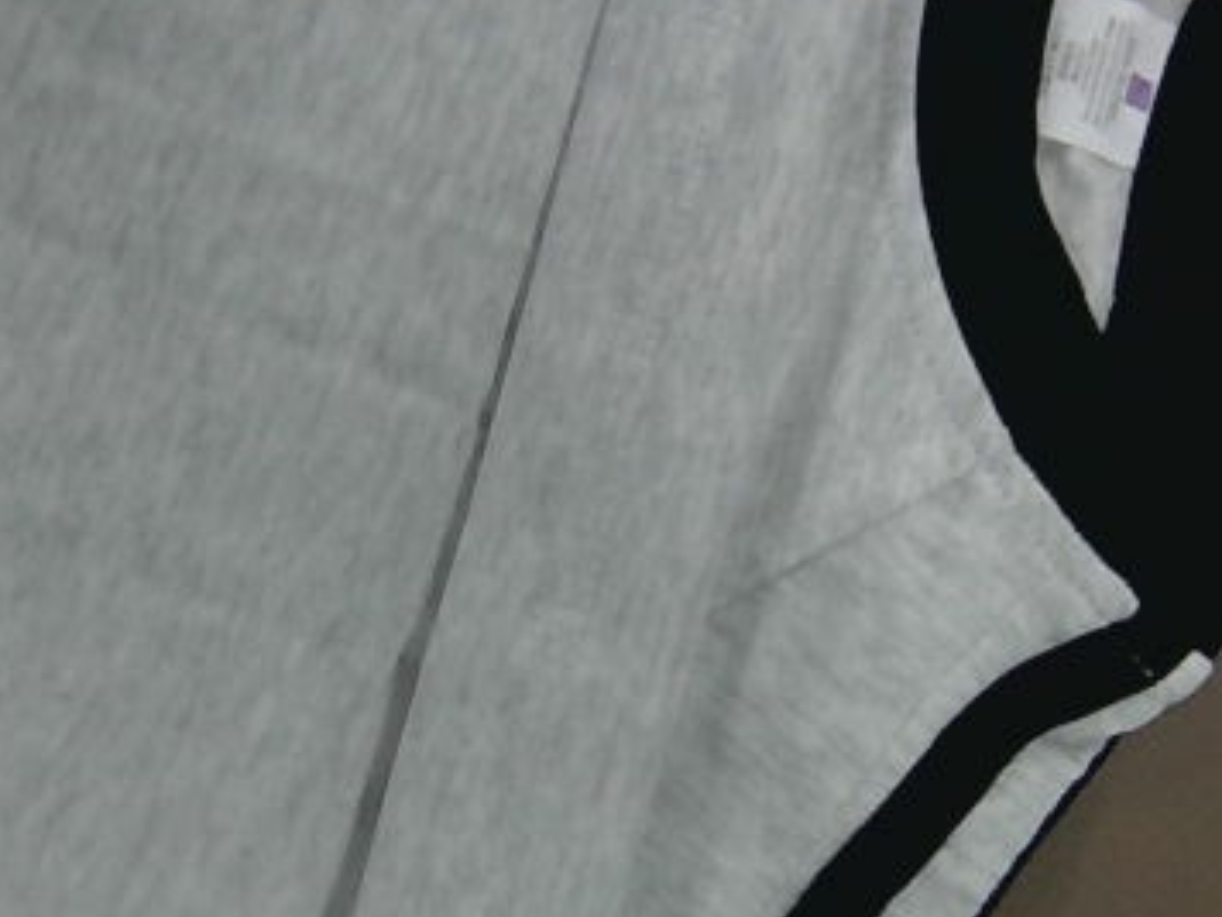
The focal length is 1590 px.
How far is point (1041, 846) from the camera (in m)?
0.257
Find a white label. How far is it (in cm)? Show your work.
Position in the image: (1103, 42)
Opposite edges: (1045, 58), (1153, 90)
Apparent size = sqrt((1153 - 1045)**2 + (90 - 58)**2) = 113 px
True size ~ 1.9 cm
Distance = focal length * true size / apparent size = 1590 * 1.9 / 113 = 26.7 cm
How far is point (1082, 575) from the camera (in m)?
0.251
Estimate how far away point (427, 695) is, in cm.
23.6
